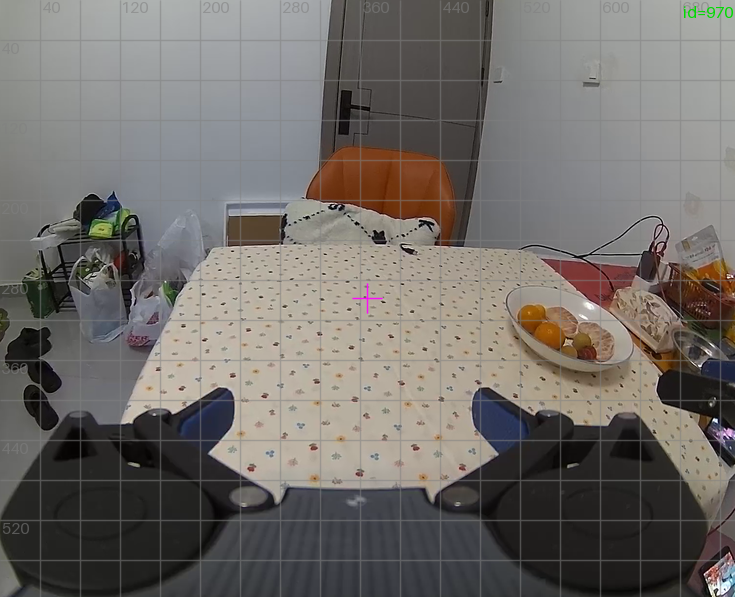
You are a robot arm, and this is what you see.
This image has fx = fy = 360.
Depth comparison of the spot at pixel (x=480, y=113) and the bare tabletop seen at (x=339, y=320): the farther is the spot at pixel (x=480, y=113).
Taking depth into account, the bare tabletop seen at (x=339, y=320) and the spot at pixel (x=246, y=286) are 0.6ft apart.
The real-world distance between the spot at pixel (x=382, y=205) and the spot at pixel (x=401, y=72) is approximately 3.2ft.
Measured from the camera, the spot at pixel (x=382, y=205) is 3.9ft away.
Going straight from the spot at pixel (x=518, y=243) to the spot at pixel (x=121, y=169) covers 6.8ft.
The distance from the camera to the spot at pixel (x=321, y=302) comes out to 1.7ft.
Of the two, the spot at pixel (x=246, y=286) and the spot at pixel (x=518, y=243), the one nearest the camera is the spot at pixel (x=246, y=286).
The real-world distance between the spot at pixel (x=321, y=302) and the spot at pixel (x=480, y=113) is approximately 5.9ft.
